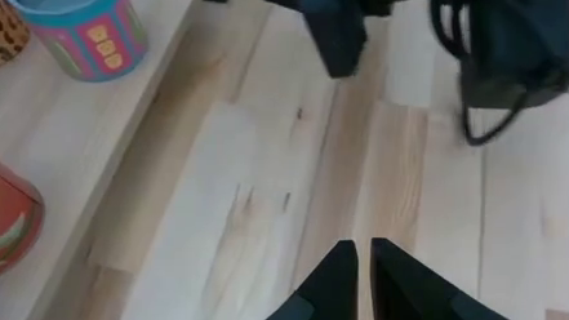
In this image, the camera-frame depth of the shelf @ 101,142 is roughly 28.0 cm.
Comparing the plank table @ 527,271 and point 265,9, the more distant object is point 265,9.
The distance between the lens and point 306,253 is 27.9 cm.
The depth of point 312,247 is 28.0 cm.
